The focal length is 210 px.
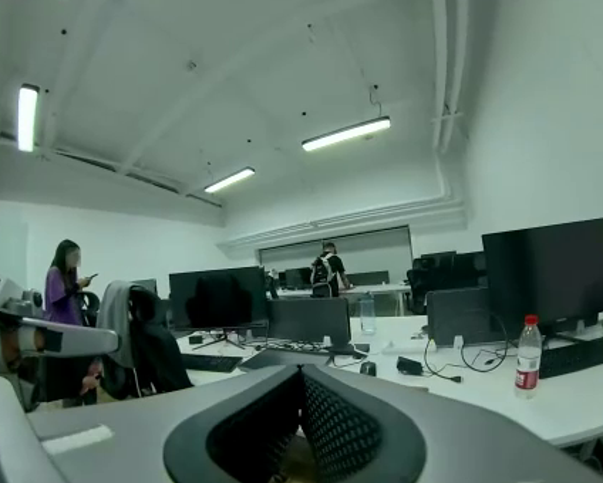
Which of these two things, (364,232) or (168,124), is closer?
(168,124)

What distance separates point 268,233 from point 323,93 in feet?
9.34

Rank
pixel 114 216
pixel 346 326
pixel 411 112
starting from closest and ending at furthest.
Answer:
pixel 346 326 → pixel 411 112 → pixel 114 216

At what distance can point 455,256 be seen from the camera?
1394mm

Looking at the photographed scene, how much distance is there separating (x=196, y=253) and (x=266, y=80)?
3.87 m

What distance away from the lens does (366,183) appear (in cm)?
389.6

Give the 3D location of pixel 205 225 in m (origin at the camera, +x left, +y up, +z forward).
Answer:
(2.439, 0.442, 5.174)

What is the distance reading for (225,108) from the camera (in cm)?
273.1

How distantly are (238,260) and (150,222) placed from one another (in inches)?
91.94

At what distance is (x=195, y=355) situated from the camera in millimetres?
921

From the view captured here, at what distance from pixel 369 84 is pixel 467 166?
1.90 meters

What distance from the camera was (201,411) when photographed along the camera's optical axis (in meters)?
0.05

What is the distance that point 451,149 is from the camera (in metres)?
3.14

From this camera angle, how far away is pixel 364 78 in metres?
2.34

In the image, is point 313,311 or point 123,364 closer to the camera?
point 123,364

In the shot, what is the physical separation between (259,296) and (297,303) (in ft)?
0.74

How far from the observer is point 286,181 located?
15.627 feet

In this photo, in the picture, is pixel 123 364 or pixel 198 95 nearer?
pixel 123 364

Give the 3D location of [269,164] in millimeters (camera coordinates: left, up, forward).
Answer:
(647, 1591, 4247)

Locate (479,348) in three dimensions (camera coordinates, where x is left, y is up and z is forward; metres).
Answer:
(-0.736, -0.424, 0.660)

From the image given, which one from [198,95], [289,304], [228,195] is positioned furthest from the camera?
[228,195]

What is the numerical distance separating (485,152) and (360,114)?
6.011 feet

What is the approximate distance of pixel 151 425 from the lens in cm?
3.9
